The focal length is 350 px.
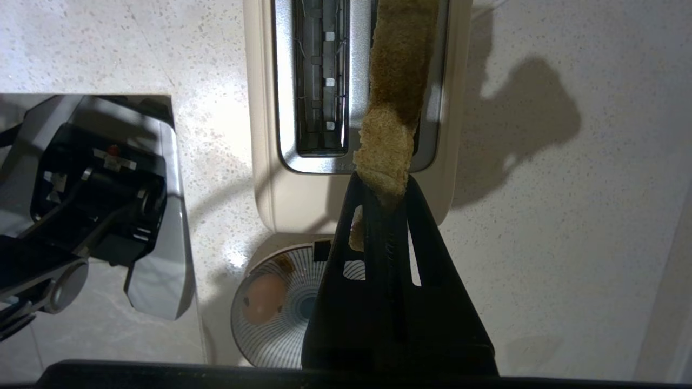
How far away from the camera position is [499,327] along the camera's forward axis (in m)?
0.45

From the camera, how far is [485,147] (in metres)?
0.38

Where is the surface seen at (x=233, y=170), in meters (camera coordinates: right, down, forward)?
(-0.119, -0.026, 0.362)

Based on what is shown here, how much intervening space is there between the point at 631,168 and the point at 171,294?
106.1 cm

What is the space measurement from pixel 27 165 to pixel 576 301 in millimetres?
1186

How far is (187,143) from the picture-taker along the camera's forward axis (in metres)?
0.35

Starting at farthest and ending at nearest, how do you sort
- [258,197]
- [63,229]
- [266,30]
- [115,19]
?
[63,229] → [115,19] → [258,197] → [266,30]

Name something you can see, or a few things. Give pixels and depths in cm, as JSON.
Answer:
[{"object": "striped bowl", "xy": [281, 319], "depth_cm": 37.7}]

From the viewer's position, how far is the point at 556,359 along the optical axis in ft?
1.55

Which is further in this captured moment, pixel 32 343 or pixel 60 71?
pixel 32 343

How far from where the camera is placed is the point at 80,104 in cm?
83.0

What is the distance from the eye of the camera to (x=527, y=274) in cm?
43.3

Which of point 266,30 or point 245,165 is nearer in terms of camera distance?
point 266,30

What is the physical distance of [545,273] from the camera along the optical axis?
1.425 feet

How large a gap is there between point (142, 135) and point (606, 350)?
1.03 meters

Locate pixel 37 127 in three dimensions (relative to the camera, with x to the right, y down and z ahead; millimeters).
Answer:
(-756, -166, 839)

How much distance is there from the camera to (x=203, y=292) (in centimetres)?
39.6

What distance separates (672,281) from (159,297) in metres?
1.11
